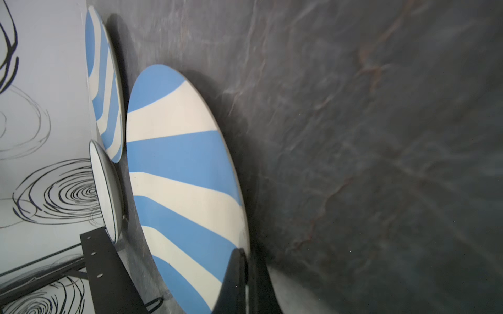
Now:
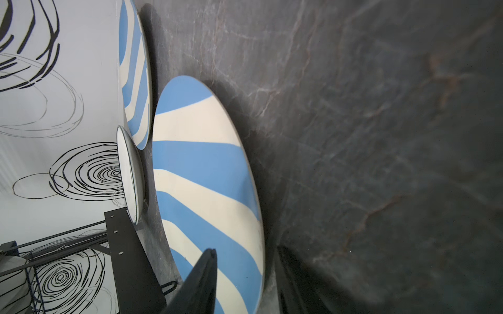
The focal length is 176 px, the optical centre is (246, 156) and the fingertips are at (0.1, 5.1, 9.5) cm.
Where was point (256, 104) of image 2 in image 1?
[223, 106]
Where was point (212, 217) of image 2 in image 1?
[193, 214]
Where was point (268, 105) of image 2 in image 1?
[233, 106]
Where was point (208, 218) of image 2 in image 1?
[190, 215]
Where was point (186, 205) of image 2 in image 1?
[166, 206]
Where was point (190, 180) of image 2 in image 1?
[170, 178]
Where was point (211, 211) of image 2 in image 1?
[192, 207]
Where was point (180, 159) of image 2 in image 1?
[158, 158]
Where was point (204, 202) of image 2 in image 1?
[185, 199]
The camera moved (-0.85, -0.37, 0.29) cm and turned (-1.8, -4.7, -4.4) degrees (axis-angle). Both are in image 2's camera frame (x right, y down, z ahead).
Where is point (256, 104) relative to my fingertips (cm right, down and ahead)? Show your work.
Match in image 1: (223, 106)
Lens distortion: small
Without the rotation = (223, 106) rotated by (1.8, 4.7, 4.4) degrees = (242, 99)
Parallax in x = 242 - 256 = -14 px
Pixels from centre = 242 - 246 = -4 px
Depth = (focal length * move right - pixels from centre * move ahead) / parallax = (176 * (-0.85) - (-4) * 0.29) / (-14) = (-149.6 - (-1.16)) / (-14) = -148.44 / (-14) = 10.6 cm
Right of the camera: about 0.6 cm
Down from the camera: about -2.9 cm
From the fingertips = (right, down, depth) - fingertips = (0.6, -2.9, 10.6) - (0.1, 5.1, 9.5) = (0.5, -8.0, 1.1) cm
Between the fingers? no
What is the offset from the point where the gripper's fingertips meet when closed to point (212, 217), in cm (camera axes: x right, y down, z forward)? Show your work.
Match in image 1: (193, 214)
Lens distortion: small, but non-square pixels can throw off triangulation
Estimated depth: about 13.8 cm
Right of the camera: about -2.7 cm
Down from the camera: about 4.5 cm
From the fingertips = (right, down, depth) - fingertips = (-2.7, 4.5, 13.8) - (0.1, 5.1, 9.5) = (-2.8, -0.6, 4.3) cm
Between the fingers? no
